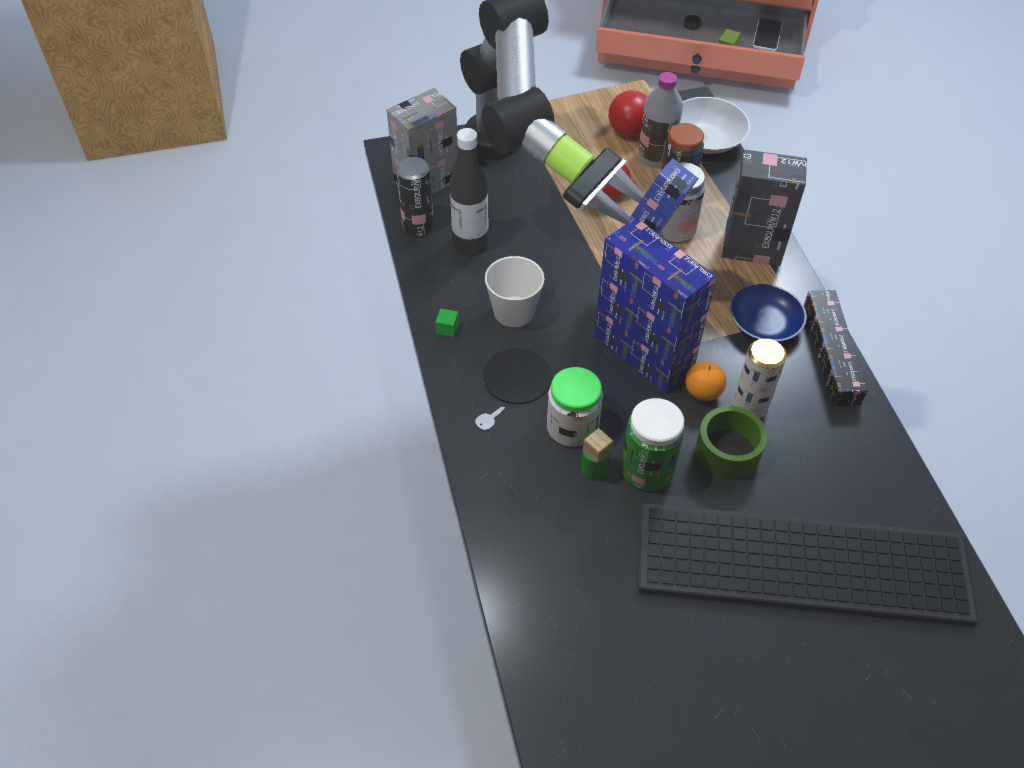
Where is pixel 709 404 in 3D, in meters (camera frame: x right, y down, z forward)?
(0.294, 0.031, 1.556)

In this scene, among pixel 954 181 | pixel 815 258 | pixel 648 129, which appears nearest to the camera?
pixel 648 129

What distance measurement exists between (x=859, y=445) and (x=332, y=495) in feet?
3.74

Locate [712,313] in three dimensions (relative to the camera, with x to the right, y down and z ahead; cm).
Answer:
(31.9, -11.2, 166.3)

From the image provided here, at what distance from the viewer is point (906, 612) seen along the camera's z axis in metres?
1.34

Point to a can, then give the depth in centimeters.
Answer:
(415, 196), 168.3 centimeters

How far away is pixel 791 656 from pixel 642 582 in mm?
207

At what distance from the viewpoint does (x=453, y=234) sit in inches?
67.60

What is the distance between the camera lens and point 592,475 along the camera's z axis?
1.47m

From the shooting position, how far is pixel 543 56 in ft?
10.29

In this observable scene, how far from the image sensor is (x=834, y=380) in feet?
5.06

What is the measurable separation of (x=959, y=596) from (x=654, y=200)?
671 millimetres

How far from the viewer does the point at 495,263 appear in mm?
1617

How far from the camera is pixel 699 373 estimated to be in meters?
1.52

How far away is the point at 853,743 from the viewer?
1257 mm

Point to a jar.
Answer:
(574, 406)

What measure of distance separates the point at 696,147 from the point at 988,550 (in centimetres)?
110.0

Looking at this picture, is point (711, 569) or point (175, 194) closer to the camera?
point (711, 569)

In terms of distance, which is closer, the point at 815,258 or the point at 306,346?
the point at 306,346
